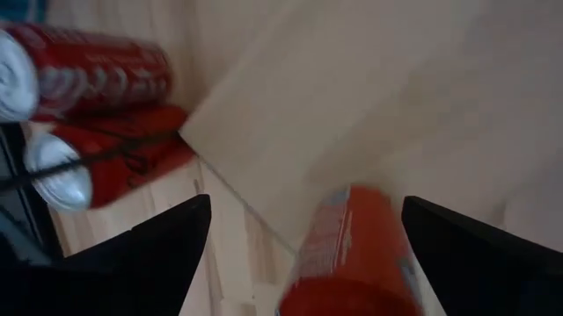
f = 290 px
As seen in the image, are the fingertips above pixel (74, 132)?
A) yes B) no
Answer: B
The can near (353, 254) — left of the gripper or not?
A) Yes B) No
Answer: B
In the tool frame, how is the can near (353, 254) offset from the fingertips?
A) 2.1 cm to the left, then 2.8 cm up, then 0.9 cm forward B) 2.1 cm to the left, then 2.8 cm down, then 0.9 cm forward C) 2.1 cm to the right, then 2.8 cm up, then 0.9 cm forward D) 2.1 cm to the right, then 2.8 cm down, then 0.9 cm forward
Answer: D
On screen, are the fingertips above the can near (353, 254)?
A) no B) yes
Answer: B
